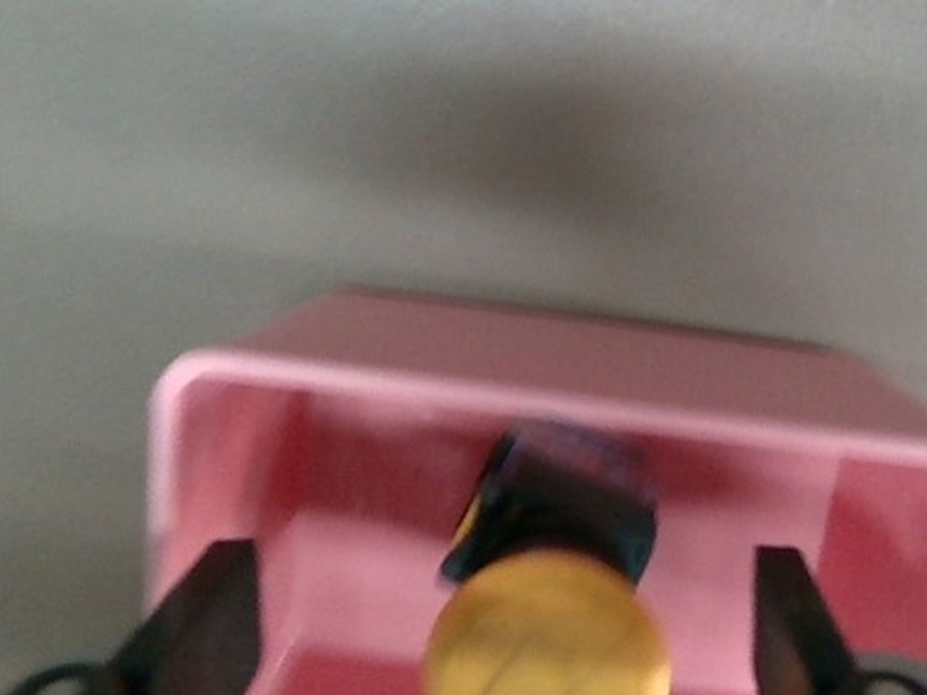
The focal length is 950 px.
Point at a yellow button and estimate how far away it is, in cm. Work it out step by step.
Pixel: (547, 657)
Endpoints: (425, 676), (669, 676)
Size in the image = 669 - 425 = 244 px
Real size ≈ 3.9 cm
Depth = focal length · real size / size in the image = 950 · 3.9 / 244 = 15.2 cm
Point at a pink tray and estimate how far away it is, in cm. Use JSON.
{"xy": [330, 437], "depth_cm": 22.5}
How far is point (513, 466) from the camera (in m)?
0.198
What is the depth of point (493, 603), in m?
0.150
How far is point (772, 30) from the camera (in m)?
0.215
